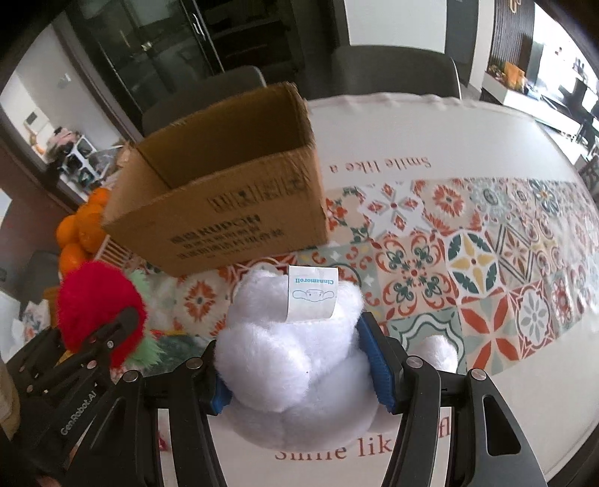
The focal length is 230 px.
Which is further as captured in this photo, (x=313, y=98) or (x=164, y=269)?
(x=313, y=98)

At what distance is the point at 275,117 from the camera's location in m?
0.250

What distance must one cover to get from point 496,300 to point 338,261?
0.218 m

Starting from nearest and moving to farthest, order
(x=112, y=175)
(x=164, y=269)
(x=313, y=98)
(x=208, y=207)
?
(x=208, y=207), (x=164, y=269), (x=112, y=175), (x=313, y=98)

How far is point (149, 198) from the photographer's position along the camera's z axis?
264mm

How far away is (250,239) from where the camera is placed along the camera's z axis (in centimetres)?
24.1

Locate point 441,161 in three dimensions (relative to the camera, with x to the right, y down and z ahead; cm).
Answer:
(23.4, -16.3, 31.4)

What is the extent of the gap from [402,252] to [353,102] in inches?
14.66

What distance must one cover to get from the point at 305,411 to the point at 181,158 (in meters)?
0.333

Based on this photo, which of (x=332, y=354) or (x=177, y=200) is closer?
(x=332, y=354)

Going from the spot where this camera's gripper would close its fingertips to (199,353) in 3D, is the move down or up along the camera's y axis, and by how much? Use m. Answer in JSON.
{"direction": "down", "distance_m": 0.072}

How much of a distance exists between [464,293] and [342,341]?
0.733 feet

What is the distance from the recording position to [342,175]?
329 mm

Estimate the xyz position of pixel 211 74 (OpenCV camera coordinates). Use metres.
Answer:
(-0.546, -1.094, 0.973)

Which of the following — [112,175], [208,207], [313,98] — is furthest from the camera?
[313,98]

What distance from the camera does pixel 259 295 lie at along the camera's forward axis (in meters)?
0.095

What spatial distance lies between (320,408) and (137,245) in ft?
0.809

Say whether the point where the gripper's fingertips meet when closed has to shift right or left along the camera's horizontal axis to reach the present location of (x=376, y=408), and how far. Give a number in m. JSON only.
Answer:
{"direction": "right", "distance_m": 0.031}

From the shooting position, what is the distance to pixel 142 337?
13.3 cm

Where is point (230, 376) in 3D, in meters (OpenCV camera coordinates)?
(-0.026, 0.043, 0.073)

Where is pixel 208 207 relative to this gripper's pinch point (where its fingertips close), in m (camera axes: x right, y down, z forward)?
(-0.082, -0.079, 0.054)

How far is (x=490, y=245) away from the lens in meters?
0.242

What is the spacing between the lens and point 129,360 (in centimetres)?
12.5

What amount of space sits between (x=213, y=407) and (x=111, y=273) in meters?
0.116

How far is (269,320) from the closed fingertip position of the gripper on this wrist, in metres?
0.046

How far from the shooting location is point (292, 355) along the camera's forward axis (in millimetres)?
75

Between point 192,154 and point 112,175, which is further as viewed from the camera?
point 112,175
